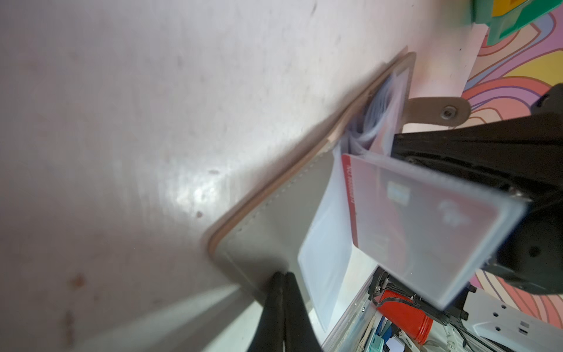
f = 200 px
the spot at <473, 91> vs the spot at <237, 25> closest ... the spot at <237, 25>
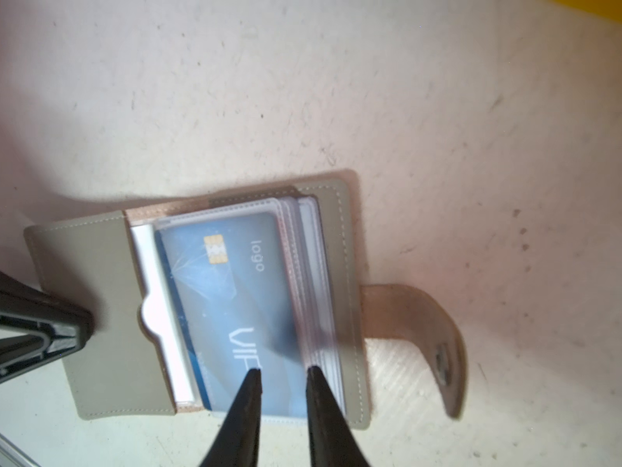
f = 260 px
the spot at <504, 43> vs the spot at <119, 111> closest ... the spot at <504, 43>
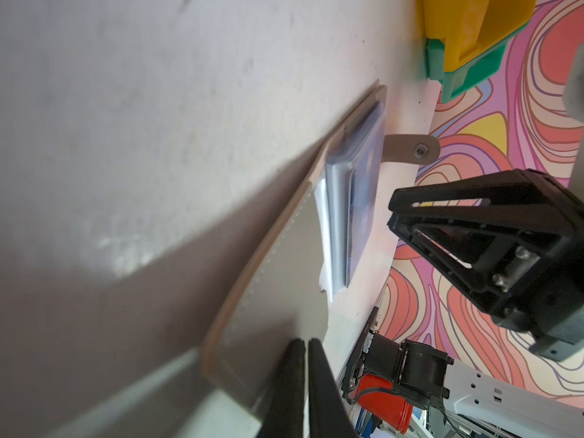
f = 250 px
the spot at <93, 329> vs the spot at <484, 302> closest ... the spot at <93, 329>
